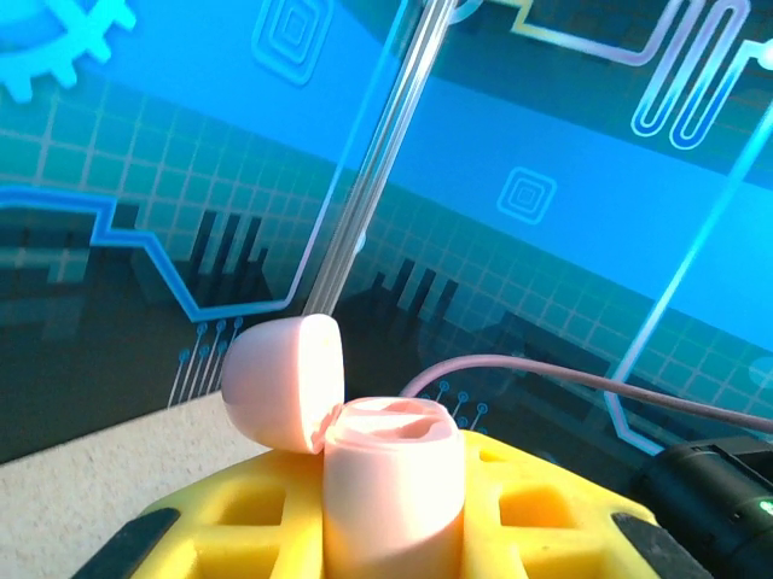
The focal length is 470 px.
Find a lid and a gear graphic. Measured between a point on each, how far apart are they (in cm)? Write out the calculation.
Lid: at (283, 368), depth ≈ 7.0 cm
Gear graphic: at (54, 57), depth ≈ 36.4 cm
Difference across the image ≈ 31.1 cm
Depth difference = 36.4 − 7.0 = 29.4 cm
Total distance = √(difference across the image² + depth difference²) = √(31.1² + 29.4²) = 42.8 cm
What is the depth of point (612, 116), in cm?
67.8
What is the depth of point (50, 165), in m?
0.396
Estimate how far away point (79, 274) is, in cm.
46.2
